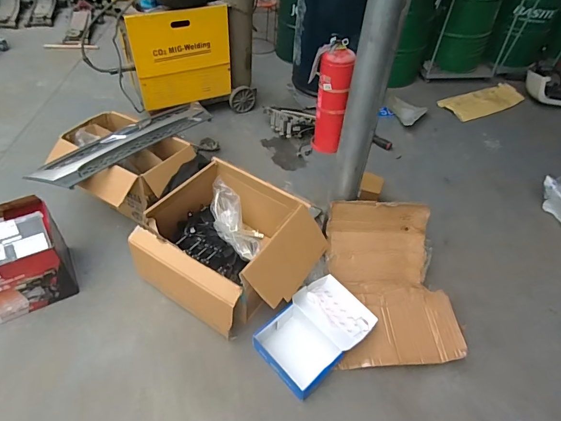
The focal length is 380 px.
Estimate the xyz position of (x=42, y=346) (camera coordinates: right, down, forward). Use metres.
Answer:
(-0.912, 0.520, 1.441)

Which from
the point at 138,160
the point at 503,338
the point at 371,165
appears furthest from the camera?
the point at 371,165

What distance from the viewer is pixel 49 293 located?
1530 mm

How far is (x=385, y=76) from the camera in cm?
133.4

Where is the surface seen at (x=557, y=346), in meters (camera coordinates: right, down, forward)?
(1.261, 0.617, 1.712)

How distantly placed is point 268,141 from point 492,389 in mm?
1775

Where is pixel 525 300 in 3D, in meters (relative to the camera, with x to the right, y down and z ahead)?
(1.140, 0.418, 1.750)

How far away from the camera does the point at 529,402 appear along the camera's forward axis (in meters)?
1.394

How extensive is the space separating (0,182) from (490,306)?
252.2 centimetres

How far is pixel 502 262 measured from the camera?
1.851 meters

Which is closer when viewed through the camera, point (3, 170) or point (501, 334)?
point (501, 334)

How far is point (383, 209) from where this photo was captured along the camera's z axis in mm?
1687

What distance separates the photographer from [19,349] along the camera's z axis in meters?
1.421

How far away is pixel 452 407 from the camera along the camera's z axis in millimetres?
1419

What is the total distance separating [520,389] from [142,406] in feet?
4.535

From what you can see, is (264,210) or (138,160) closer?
(264,210)

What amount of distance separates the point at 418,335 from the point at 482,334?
38.6 centimetres

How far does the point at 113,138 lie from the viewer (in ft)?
6.161

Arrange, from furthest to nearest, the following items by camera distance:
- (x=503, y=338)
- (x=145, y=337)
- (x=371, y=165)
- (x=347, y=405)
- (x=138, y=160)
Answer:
(x=371, y=165)
(x=138, y=160)
(x=503, y=338)
(x=145, y=337)
(x=347, y=405)

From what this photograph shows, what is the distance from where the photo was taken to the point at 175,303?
158.9cm

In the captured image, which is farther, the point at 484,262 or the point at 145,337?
the point at 484,262

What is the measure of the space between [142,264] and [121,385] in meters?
0.449

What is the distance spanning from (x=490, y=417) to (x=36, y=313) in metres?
1.795
